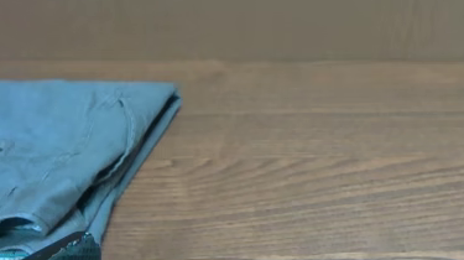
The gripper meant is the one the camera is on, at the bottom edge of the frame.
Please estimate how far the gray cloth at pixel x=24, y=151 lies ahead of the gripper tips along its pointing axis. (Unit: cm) 22.2 cm
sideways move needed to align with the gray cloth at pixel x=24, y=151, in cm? 23.1 cm to the left
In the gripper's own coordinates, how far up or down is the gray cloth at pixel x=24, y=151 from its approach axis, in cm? 10.8 cm down
